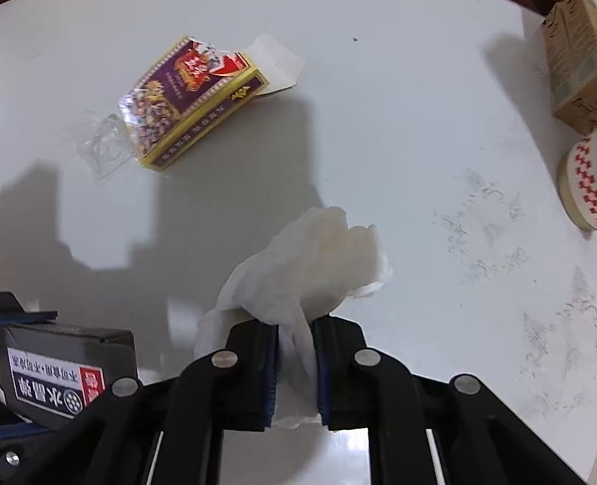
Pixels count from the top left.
Q1. is the point at 529,147 closer than 80 mm to the camera
A1. No

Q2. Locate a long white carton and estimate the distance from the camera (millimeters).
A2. This photo doesn't show any long white carton.

